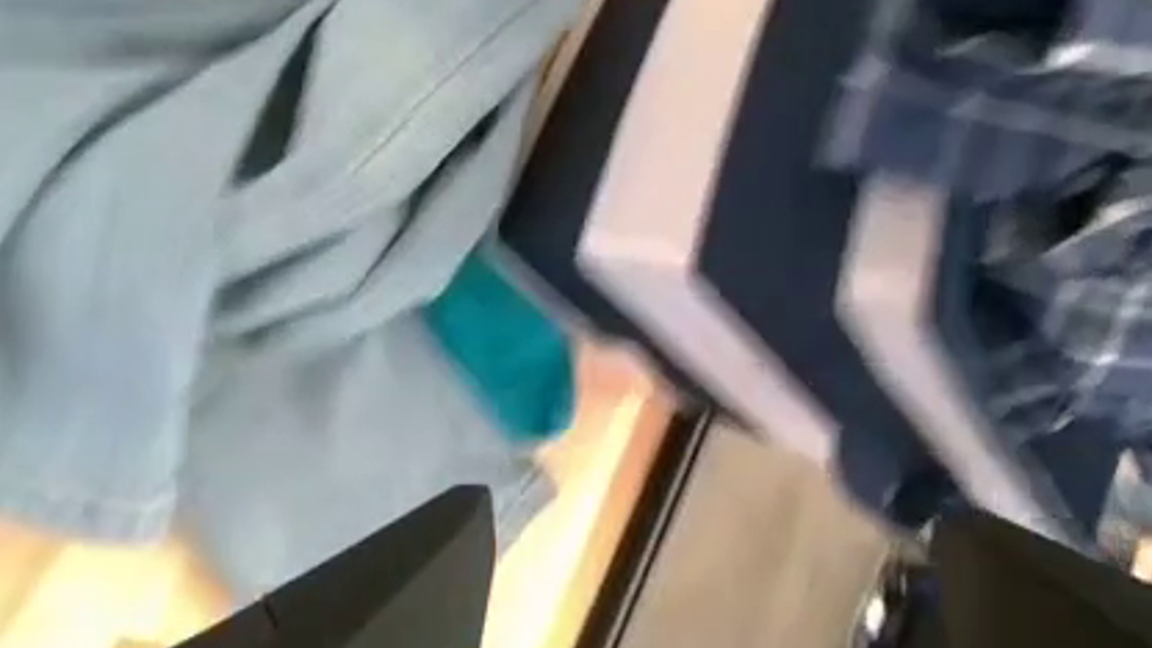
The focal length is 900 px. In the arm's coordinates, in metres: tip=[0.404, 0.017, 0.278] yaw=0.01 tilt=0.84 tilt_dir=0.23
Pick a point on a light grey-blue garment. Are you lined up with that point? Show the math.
Light grey-blue garment: pixel (67, 314)
Spot straight below the gripper: (106, 360)
Error right in the picture ≈ -0.007 m
Error up in the picture ≈ 0.012 m
Picture right, in the arm's axes = (cos(yaw), sin(yaw)) = (cos(0.01), sin(0.01)) = (1.000, 0.010)
Picture up, in the arm's axes = (-sin(yaw), cos(yaw)) = (-0.010, 1.000)
Move = error right · picture right + error up · picture up = -0.007 · (1.000, 0.010) + 0.012 · (-0.010, 1.000) = (-0.007, 0.012) m
New position = tip + move = (0.404, 0.017) + (-0.007, 0.012) = (0.397, 0.029) m
Length of the move = √((-0.007)² + 0.012²) = 0.014 m
Lined up (within 0.02 m)? 0.014 < 0.02, so yes
